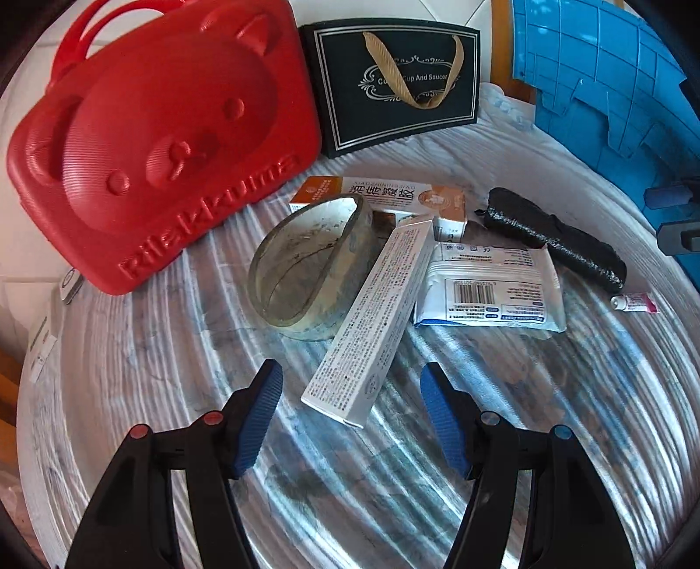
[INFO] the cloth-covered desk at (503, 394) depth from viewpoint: 13.5 cm.
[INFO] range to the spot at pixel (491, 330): 15.9 cm.
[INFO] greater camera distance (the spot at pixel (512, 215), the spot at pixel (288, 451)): The spot at pixel (512, 215).
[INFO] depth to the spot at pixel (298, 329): 14.5 cm.
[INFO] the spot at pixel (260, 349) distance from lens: 17.4 cm.
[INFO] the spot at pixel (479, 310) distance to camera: 15.1 cm.
